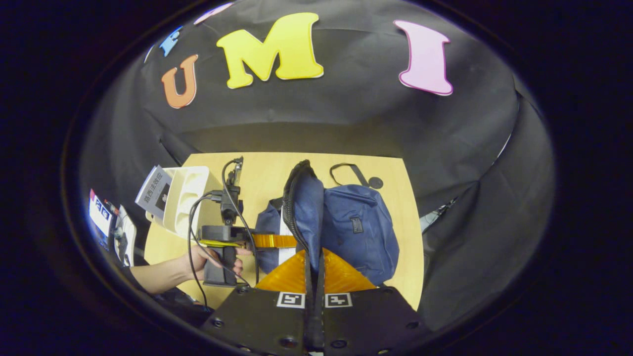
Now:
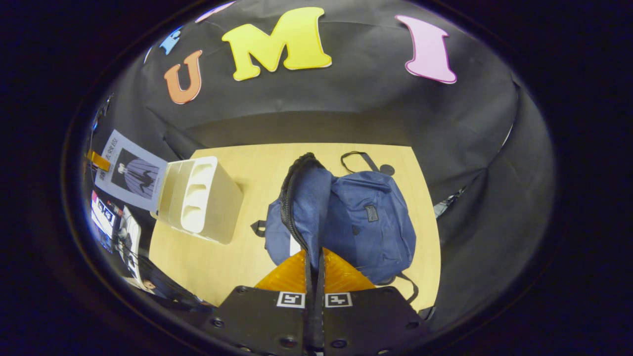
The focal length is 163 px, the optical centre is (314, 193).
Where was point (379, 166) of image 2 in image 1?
[367, 178]
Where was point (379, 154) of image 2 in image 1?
[369, 166]
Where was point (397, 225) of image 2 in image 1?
[381, 238]
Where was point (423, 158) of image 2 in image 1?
[413, 171]
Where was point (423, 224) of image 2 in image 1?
[407, 237]
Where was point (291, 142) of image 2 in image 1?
[283, 151]
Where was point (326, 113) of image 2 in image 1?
[317, 124]
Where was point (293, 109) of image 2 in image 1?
[285, 119]
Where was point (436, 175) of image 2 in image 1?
[425, 187]
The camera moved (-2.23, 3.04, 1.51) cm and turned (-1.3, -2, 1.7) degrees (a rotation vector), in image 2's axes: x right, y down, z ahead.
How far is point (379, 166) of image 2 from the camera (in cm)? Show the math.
Match in image 1: (367, 178)
Lens distortion: small
Corrected for the turn = (367, 178) rotated by (1.3, 2, -1.7) degrees = (373, 172)
Parallax in x = 373 - 379 = -6 px, too small to triangulate
Depth by eye ~ 58.1 cm
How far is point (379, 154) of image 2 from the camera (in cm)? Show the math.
Match in image 1: (369, 166)
Lens distortion: too large to triangulate
Depth by eye ~ 61.8 cm
